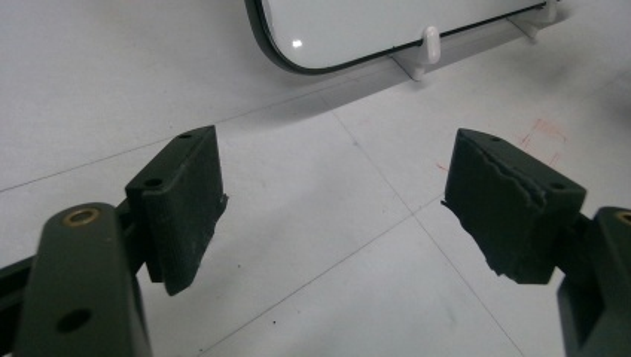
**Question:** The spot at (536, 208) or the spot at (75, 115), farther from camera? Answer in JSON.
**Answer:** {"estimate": "spot at (75, 115)"}

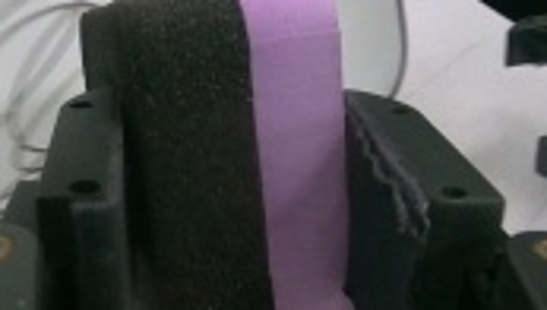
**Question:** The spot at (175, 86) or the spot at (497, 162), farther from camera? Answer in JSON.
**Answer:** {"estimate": "spot at (497, 162)"}

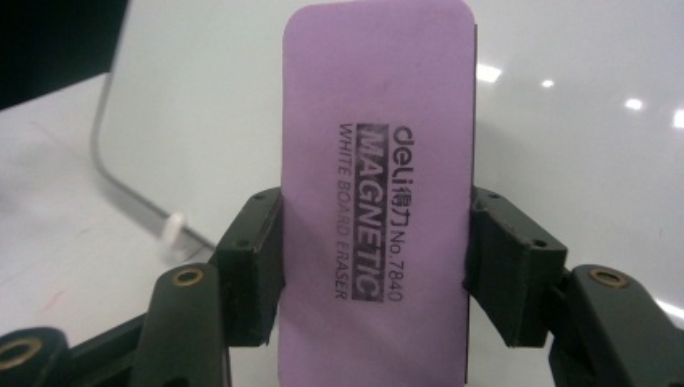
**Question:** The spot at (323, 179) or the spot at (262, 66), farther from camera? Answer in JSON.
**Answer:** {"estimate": "spot at (262, 66)"}

